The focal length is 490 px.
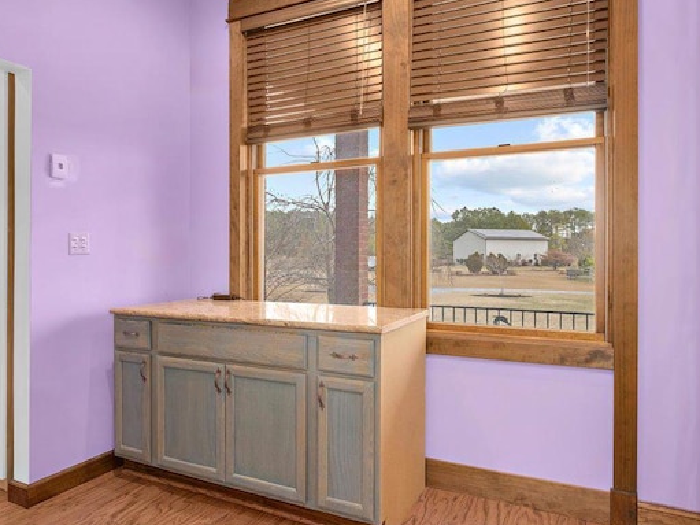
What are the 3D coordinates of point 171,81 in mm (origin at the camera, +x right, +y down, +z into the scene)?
(-1138, -1157, 3116)

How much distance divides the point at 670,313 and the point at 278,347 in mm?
1662

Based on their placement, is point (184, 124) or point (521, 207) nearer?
point (521, 207)

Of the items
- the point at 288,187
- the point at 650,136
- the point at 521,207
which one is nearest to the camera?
the point at 650,136

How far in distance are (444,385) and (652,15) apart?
6.22ft

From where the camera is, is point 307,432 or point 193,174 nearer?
point 307,432

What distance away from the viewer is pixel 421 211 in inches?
103

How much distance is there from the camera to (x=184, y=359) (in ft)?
7.91

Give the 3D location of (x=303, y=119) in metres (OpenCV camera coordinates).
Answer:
(-0.27, -0.84, 2.88)

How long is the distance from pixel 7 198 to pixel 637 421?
10.1ft

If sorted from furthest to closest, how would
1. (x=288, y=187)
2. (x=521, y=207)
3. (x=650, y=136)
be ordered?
1. (x=288, y=187)
2. (x=521, y=207)
3. (x=650, y=136)

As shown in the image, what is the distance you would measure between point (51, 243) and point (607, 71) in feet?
9.04

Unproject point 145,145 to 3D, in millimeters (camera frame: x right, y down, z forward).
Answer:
(-1231, -703, 2944)

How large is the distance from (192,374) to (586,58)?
236 centimetres

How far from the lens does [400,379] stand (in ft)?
7.13

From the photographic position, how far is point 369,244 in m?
2.81

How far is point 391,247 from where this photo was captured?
262 centimetres

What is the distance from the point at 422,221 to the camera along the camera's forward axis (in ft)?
8.62

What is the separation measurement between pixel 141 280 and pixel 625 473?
2.68 metres

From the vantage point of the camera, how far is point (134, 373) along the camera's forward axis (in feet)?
8.45

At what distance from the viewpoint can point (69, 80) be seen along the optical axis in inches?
98.5

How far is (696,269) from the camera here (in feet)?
6.62

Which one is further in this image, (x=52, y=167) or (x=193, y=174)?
(x=193, y=174)
